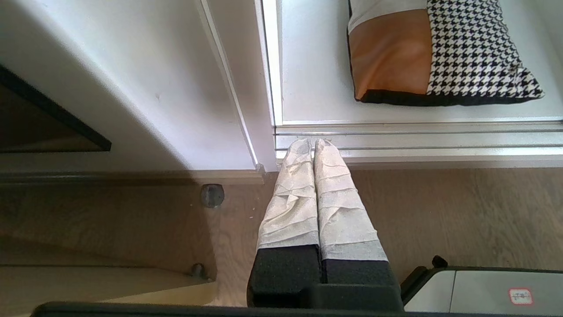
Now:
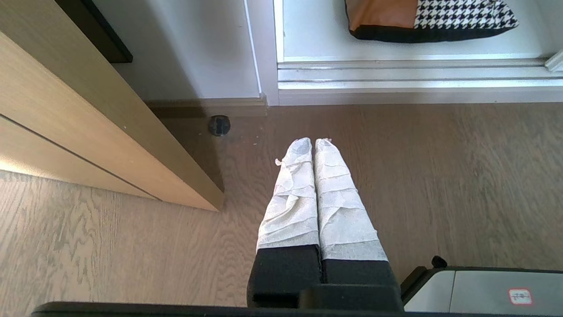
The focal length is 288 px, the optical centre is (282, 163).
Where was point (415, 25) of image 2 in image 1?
[428, 92]
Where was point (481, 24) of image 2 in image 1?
[501, 93]
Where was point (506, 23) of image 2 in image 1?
[530, 93]
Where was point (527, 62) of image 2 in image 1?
[550, 126]
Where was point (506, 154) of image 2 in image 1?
[528, 230]
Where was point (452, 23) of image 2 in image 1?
[469, 90]
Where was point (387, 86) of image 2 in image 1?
[397, 154]
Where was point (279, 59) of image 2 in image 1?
[277, 122]
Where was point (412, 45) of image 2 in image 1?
[425, 109]
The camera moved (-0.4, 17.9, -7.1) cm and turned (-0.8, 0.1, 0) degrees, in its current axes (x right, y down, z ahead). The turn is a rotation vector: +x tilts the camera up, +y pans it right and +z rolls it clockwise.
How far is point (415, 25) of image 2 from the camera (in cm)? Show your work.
Same point in image 1: (428, 92)
Lens distortion: small
With the camera's turn undone = (428, 92) rotated by (0.8, -0.1, 0) degrees = (428, 88)
Shift in y = 88 - 25 = 63 px
Pixels from centre = 88 - 163 = -75 px
Depth = (focal length * move down - pixels from centre * move ahead) / shift = (288 * 17.9 - (-75) * (-7.1)) / 63 = (5155.2 - 532.5) / 63 = 4622.7 / 63 = 73.4 cm
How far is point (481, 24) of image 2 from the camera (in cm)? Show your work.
Same point in image 1: (501, 93)
Lens distortion: small
With the camera's turn undone = (501, 93) rotated by (0.8, -0.1, 0) degrees = (501, 89)
Shift in y = 89 - 24 = 65 px
Pixels from centre = 89 - 163 = -74 px
Depth = (focal length * move down - pixels from centre * move ahead) / shift = (288 * 17.9 - (-74) * (-7.1)) / 65 = (5155.2 - 525.4) / 65 = 4629.8 / 65 = 71.2 cm
